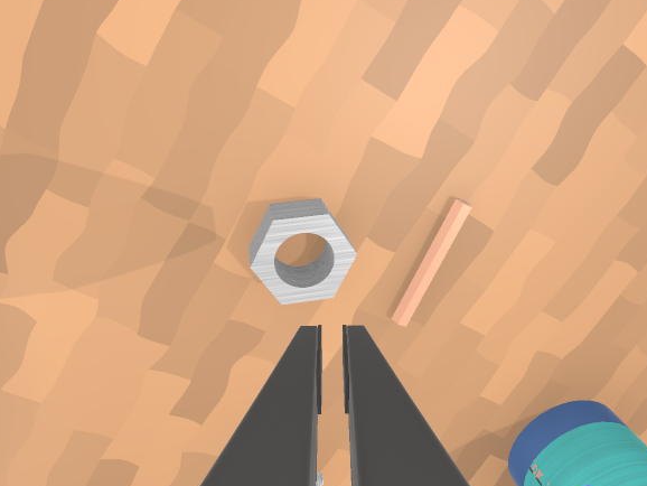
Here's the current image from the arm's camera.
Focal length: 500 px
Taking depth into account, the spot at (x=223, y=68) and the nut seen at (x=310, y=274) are 7.6 cm apart.
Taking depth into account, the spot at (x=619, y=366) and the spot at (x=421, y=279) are 12.5 cm apart.
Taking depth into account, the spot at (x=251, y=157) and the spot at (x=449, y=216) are 7.7 cm apart.
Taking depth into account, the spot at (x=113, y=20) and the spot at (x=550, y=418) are 24.7 cm apart.
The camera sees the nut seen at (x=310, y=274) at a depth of 18.2 cm.
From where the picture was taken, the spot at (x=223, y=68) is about 15.7 cm away.
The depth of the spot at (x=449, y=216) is 18.7 cm.
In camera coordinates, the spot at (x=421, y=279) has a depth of 19.4 cm.
